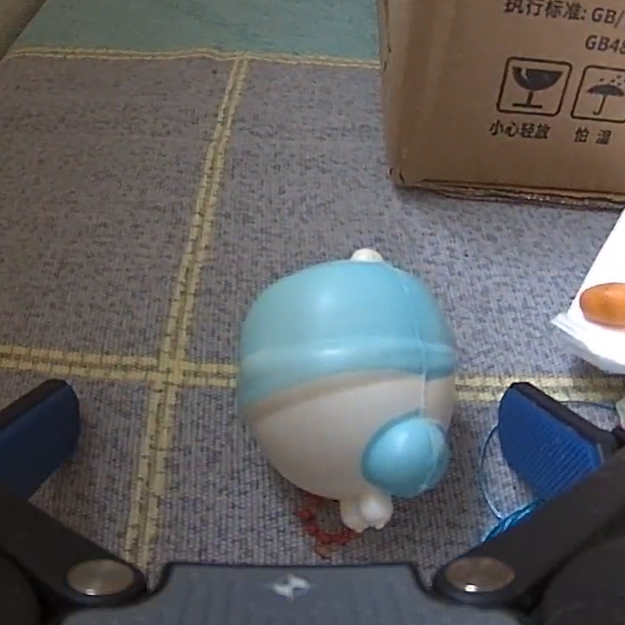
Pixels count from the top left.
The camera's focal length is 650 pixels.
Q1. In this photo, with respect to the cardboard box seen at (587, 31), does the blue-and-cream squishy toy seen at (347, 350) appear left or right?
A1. left

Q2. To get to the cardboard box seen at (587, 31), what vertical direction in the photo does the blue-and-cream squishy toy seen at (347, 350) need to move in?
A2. up

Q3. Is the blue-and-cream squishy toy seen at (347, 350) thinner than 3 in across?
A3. yes

